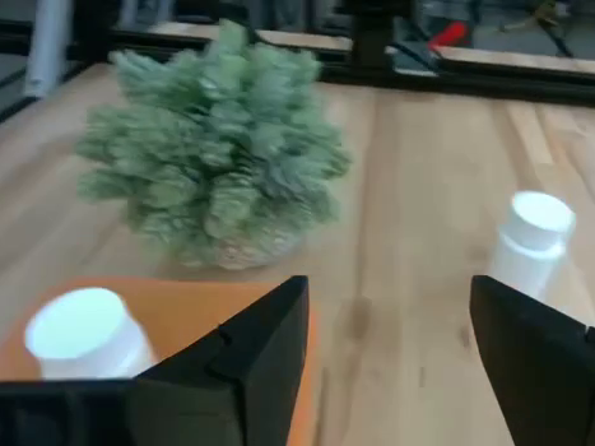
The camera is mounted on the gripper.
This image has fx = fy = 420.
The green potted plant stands 0.137 metres high.
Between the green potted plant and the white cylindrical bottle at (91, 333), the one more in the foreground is the white cylindrical bottle.
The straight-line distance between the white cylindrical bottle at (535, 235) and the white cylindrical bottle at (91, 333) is 0.231 metres.
